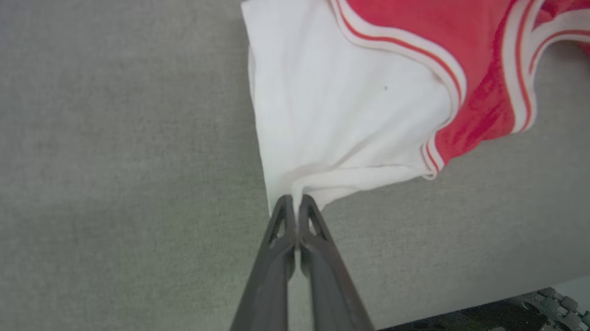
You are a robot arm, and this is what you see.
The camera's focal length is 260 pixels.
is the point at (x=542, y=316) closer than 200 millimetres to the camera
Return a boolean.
false
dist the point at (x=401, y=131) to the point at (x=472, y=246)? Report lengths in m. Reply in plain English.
The estimated distance from the point at (x=472, y=246) to the point at (x=401, y=131) is 0.116 metres.
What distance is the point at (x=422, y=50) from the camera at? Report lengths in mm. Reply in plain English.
The point at (x=422, y=50) appears at a camera distance of 172 millimetres.
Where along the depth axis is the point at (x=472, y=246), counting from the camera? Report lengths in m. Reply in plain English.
The camera sees the point at (x=472, y=246) at a depth of 0.197 metres.
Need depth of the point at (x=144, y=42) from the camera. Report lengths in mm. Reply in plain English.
The camera is separated from the point at (x=144, y=42) by 165 millimetres.
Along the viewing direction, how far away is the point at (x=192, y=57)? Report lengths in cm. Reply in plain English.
The depth of the point at (x=192, y=57) is 16.9 centimetres.
